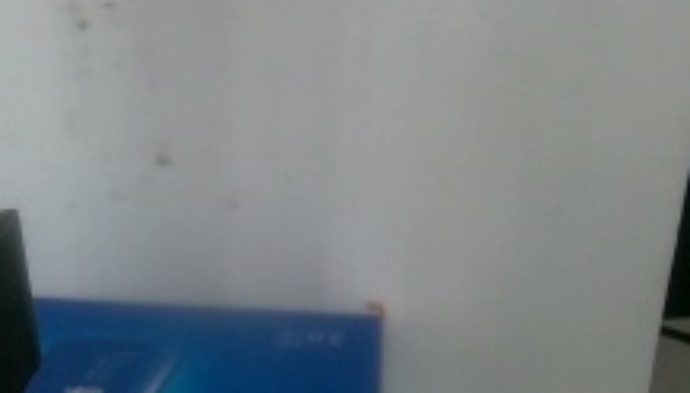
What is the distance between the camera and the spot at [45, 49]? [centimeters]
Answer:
approximately 33.4 cm
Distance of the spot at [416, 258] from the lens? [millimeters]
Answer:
approximately 358 mm
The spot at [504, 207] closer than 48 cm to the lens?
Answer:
yes
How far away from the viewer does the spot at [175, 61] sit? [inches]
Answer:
approximately 13.1 in
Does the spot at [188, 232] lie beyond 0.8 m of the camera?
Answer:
no
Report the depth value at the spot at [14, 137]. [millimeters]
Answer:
approximately 348 mm
